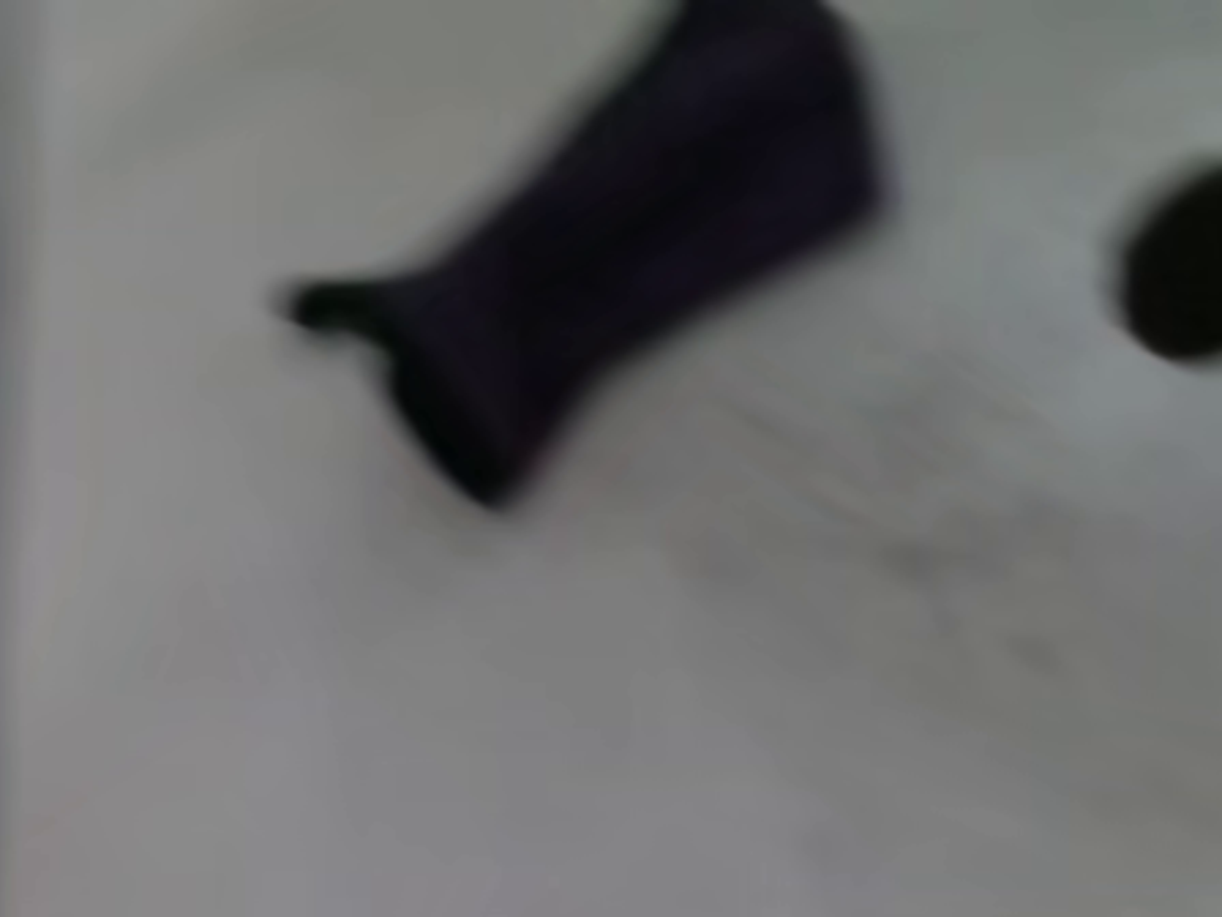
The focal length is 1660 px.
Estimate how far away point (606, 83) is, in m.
0.378
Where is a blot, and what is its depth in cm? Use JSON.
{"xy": [1215, 260], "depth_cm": 27.6}
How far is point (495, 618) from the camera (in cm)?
33.2
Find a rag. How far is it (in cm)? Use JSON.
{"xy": [612, 233], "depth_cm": 33.2}
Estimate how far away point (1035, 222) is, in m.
0.298
